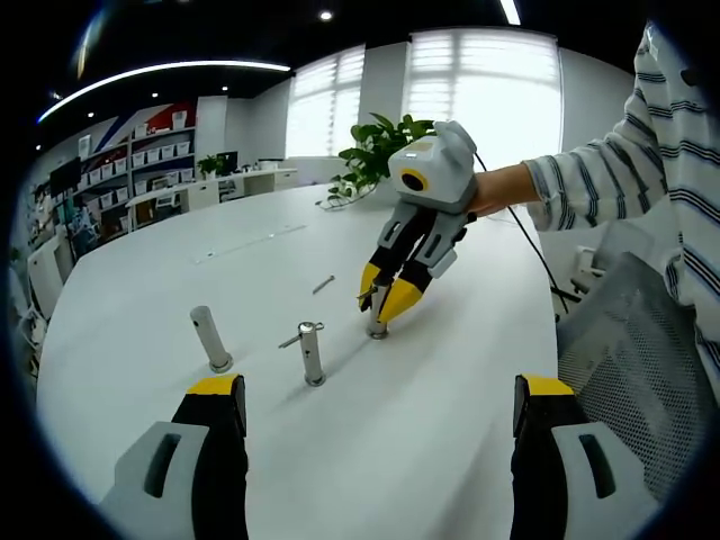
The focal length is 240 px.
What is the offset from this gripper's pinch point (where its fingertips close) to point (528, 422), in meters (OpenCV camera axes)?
(0.053, -0.004, -0.054)

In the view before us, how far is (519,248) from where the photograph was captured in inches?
23.18

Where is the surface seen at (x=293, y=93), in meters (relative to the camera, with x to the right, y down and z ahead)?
(-1.477, -3.228, 3.150)

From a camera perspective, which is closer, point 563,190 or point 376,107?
point 563,190

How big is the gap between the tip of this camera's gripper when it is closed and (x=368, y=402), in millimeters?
79

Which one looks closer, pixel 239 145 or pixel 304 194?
pixel 304 194

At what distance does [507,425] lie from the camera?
0.152m

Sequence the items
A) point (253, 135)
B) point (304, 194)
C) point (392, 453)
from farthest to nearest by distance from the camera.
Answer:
point (253, 135) → point (304, 194) → point (392, 453)

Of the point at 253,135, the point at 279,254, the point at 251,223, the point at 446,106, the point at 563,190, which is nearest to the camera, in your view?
the point at 563,190

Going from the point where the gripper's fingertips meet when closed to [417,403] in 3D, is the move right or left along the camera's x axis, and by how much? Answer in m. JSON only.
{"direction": "right", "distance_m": 0.032}

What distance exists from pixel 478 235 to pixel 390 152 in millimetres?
406

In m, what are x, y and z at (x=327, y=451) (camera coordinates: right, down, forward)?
(-0.034, 0.127, 0.134)

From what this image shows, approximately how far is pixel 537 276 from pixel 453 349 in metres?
0.334

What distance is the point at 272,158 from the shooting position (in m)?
3.915

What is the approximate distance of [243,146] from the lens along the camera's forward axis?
422.2 cm

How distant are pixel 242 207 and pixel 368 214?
488 mm

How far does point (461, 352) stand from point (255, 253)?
1.285ft

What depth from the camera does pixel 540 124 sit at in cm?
154.2

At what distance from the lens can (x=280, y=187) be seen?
2.932 metres

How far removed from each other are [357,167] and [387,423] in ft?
2.611

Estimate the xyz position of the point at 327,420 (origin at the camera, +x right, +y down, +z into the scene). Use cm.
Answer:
(-3.7, 11.3, 15.8)

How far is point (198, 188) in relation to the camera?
6.678ft

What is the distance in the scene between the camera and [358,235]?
54.0 centimetres

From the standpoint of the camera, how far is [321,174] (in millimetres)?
3351

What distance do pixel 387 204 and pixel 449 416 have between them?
31.90 inches

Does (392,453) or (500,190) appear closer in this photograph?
(392,453)

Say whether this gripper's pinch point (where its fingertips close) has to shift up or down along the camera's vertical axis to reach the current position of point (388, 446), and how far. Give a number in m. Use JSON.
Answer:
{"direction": "down", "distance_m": 0.068}
